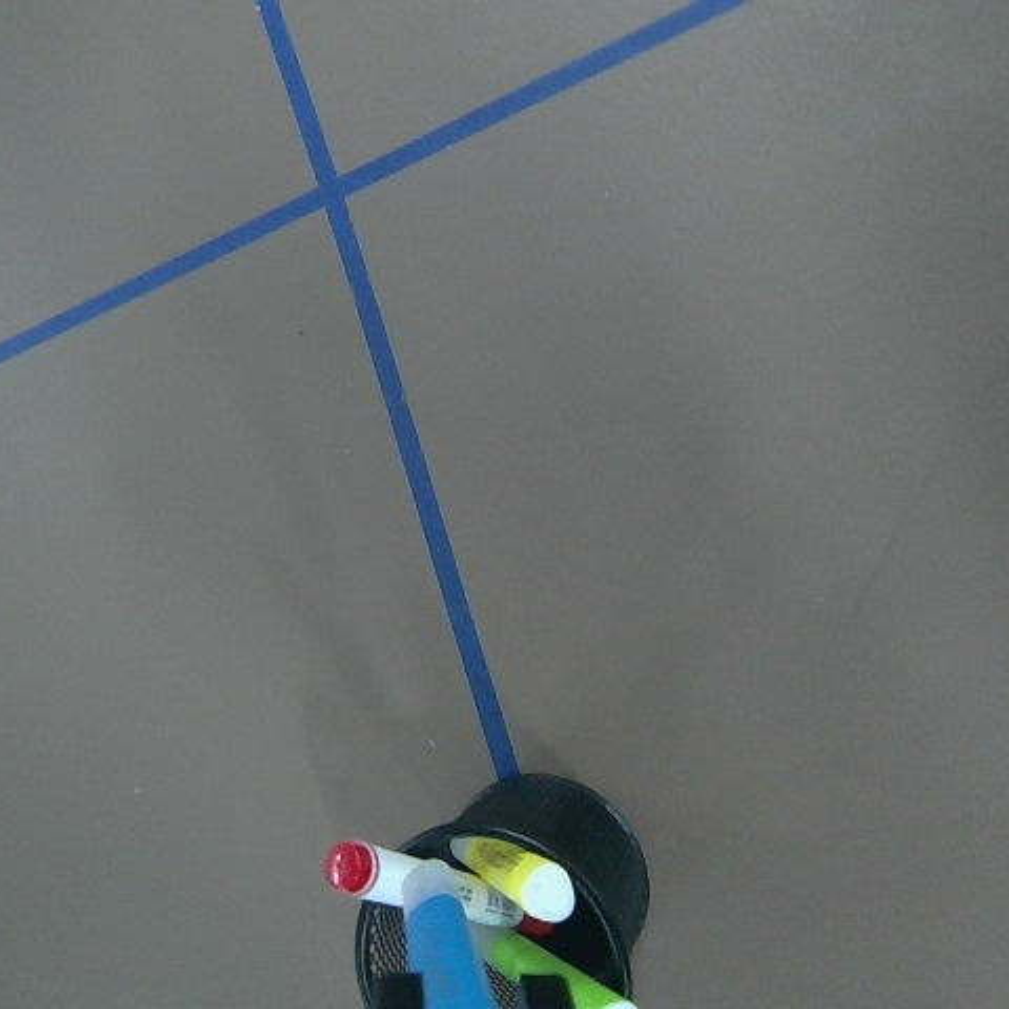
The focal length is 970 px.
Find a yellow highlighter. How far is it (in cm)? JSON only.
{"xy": [539, 883], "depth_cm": 31.4}
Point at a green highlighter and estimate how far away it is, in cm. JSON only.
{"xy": [509, 951], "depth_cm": 34.2}
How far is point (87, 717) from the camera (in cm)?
48.0
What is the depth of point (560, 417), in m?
0.408
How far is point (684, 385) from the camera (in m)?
0.391
